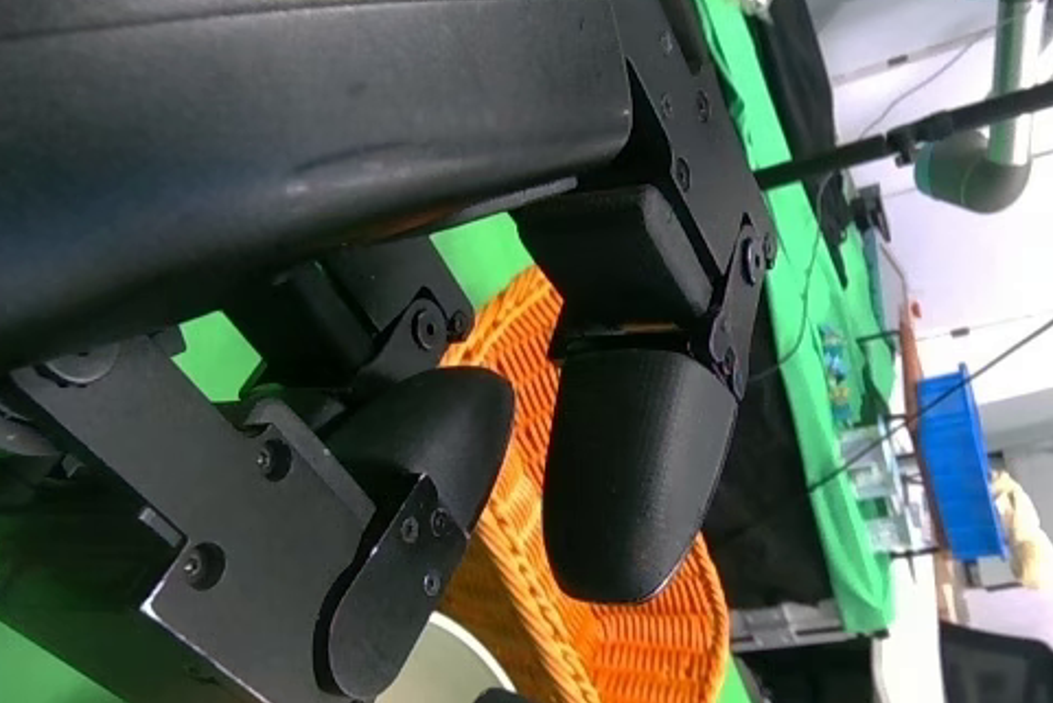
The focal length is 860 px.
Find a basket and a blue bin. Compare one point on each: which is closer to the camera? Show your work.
Basket: pixel (633, 673), depth ≈ 55.7 cm
Blue bin: pixel (951, 430), depth ≈ 116.9 cm
Comparison: 55.7 < 116.9
Closer to the camera: basket
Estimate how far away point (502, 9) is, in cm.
7.9
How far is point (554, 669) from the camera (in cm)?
38.4
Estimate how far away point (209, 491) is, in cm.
7.8
